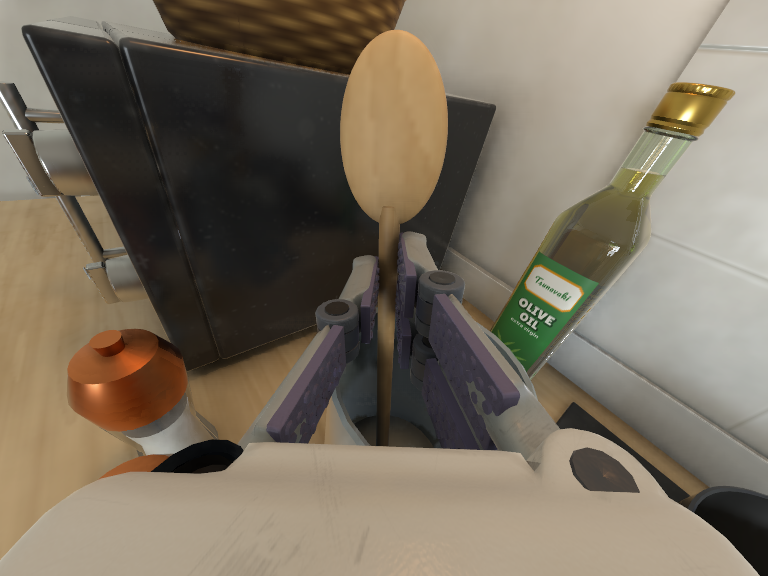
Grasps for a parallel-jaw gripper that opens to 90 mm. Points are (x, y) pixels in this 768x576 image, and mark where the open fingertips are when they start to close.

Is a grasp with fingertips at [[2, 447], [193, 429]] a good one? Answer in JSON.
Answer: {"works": false, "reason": "misses"}

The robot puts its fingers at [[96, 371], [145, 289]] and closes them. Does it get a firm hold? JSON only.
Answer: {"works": false, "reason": "finger_hits_object"}

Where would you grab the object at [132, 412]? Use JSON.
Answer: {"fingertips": [[44, 390], [208, 371]]}

